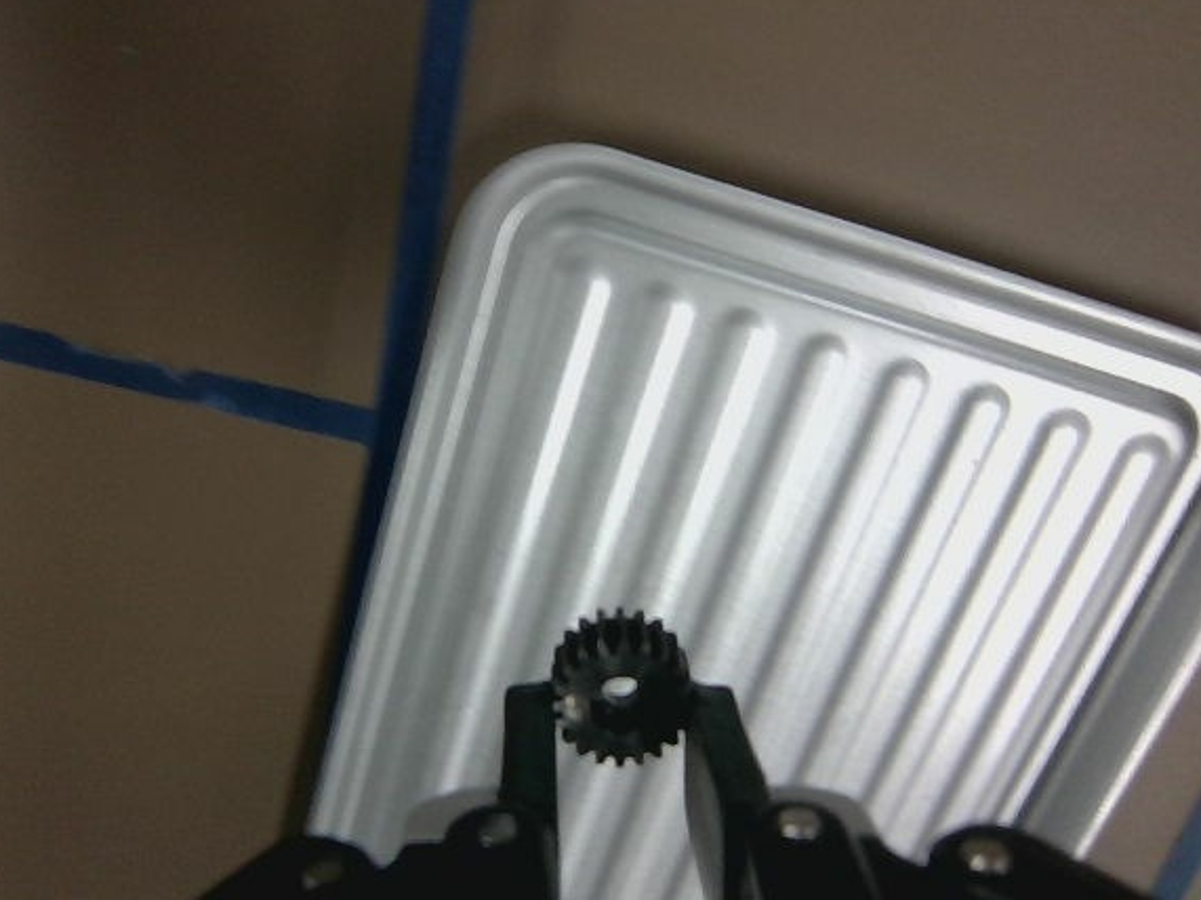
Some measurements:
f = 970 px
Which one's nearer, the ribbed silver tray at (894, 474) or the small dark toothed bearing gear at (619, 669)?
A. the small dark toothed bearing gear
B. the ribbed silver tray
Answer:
A
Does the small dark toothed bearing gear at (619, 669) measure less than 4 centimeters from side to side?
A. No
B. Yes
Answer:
B
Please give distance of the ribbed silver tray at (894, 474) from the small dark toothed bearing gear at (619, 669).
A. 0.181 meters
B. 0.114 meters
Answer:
B
